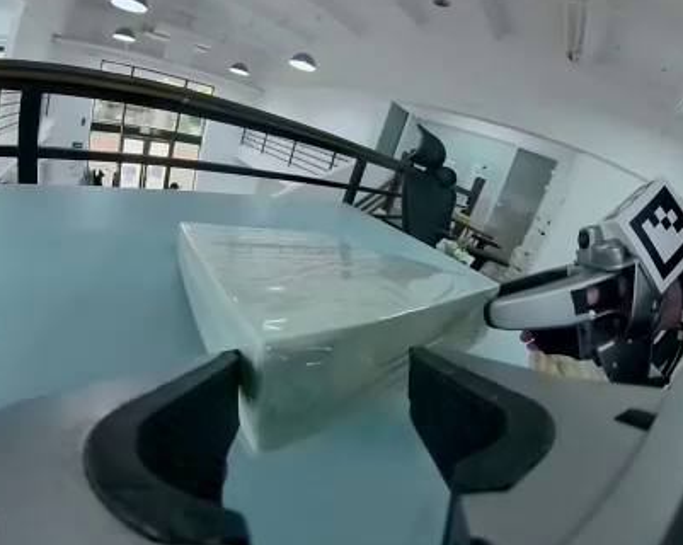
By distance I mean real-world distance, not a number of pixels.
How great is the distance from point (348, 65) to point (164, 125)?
18.785 feet

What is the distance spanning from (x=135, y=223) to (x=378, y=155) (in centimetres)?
135.1

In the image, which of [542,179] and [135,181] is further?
[135,181]

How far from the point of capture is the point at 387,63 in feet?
13.62

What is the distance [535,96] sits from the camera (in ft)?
9.18

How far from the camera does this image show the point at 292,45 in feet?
16.71

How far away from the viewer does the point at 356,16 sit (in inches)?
143.74

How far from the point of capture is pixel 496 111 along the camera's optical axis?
10.592 feet

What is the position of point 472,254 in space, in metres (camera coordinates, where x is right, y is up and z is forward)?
(0.757, 0.087, 1.401)

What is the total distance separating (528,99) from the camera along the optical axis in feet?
9.45

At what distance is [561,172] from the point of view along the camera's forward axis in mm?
3943

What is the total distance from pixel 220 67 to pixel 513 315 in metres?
8.26

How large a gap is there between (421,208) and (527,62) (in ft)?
13.77

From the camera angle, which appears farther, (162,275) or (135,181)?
(135,181)

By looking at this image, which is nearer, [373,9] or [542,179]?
[373,9]

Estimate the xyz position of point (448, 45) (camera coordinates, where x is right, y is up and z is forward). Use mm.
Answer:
(2018, 3991, 3340)

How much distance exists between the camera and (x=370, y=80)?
4.48 m

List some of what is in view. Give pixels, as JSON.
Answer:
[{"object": "box", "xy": [298, 295]}]
